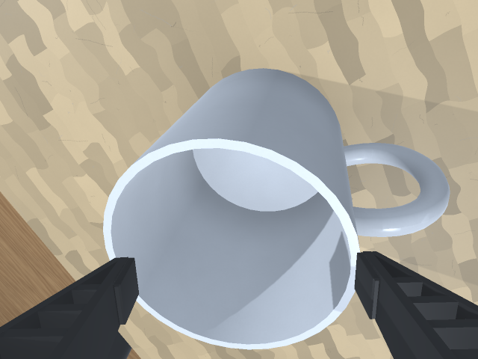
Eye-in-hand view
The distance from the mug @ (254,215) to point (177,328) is 9 centimetres.
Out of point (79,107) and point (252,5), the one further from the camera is point (79,107).
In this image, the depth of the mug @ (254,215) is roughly 23 centimetres.
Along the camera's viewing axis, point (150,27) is 20 centimetres out.
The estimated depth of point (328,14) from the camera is 18 centimetres.
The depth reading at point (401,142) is 20 centimetres.
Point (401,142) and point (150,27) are 15 centimetres apart.
